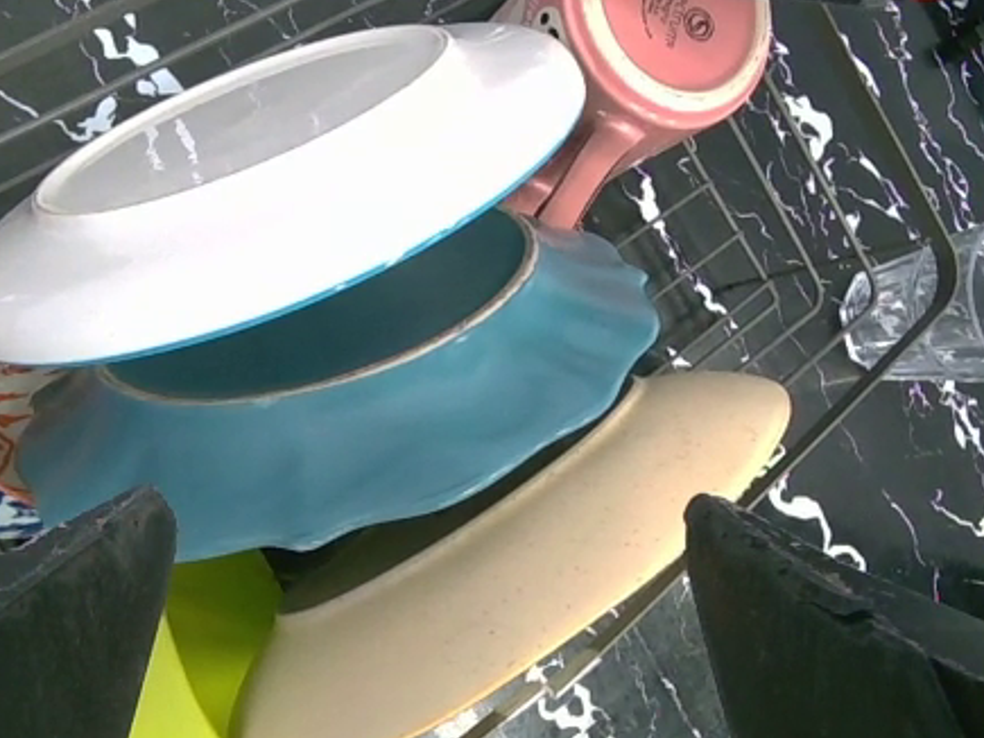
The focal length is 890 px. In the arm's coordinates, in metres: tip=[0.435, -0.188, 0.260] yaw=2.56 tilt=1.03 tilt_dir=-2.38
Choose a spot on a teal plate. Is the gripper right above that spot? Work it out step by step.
Teal plate: at (372, 417)
Where the gripper would land: (343, 502)
Gap right in the picture ≈ 0.008 m
Gap up in the picture ≈ 0.020 m
Picture right, in the arm's axes = (cos(yaw), sin(yaw)) = (cos(2.56), sin(2.56)) = (-0.836, 0.549)
Picture up, in the arm's axes = (-sin(yaw), cos(yaw)) = (-0.549, -0.836)
Move = gap right × picture right + gap up × picture up = 0.008 × (-0.836, 0.549) + 0.020 × (-0.549, -0.836) = (-0.018, -0.012) m
Target = tip + move = (0.435, -0.188) + (-0.018, -0.012) = (0.417, -0.200) m
Length of the move = √((-0.018)² + (-0.012)²) = 0.022 m
Lined up (within 0.02 m)? 0.022 ≥ 0.02, so no
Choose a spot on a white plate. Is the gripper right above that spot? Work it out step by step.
White plate: at (259, 179)
Where the gripper would land: (343, 502)
Gap right in the picture ≈ -0.021 m
Gap up in the picture ≈ 0.076 m
Picture right, in the arm's axes = (cos(yaw), sin(yaw)) = (cos(2.56), sin(2.56)) = (-0.836, 0.549)
Picture up, in the arm's axes = (-sin(yaw), cos(yaw)) = (-0.549, -0.836)
Move = gap right × picture right + gap up × picture up = -0.021 × (-0.836, 0.549) + 0.076 × (-0.549, -0.836) = (-0.024, -0.075) m
Target = tip + move = (0.435, -0.188) + (-0.024, -0.075) = (0.411, -0.263) m
Length of the move = √((-0.024)² + (-0.075)²) = 0.079 m
Lined up (within 0.02 m)? 0.079 ≥ 0.02, so no
